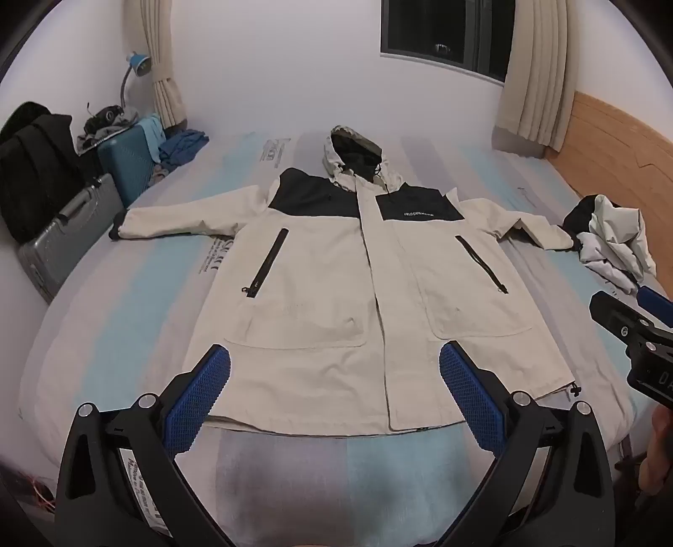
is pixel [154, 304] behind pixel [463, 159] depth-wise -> no
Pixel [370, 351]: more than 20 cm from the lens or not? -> yes
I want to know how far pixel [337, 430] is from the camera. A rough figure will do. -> Around 25 cm.
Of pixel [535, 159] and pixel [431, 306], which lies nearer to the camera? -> It looks like pixel [431, 306] is nearer.
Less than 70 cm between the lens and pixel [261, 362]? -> yes
